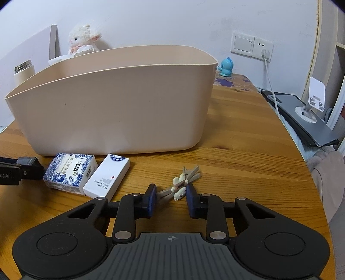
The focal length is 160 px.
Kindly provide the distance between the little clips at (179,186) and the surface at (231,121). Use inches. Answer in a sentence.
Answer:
The Euclidean distance from the little clips at (179,186) to the surface at (231,121) measures 7.1 in.
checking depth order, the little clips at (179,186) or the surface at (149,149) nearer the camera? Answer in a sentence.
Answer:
Out of the little clips at (179,186) and the surface at (149,149), closest to the camera is the little clips at (179,186).
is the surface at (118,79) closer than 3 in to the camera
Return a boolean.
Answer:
False
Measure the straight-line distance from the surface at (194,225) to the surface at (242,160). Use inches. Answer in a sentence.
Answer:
From the surface at (194,225) to the surface at (242,160) it is 4.6 in.
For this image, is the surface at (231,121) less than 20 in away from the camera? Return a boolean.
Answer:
True
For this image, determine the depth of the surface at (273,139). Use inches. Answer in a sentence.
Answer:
From the viewpoint of this photo, the surface at (273,139) is 9.7 in away.
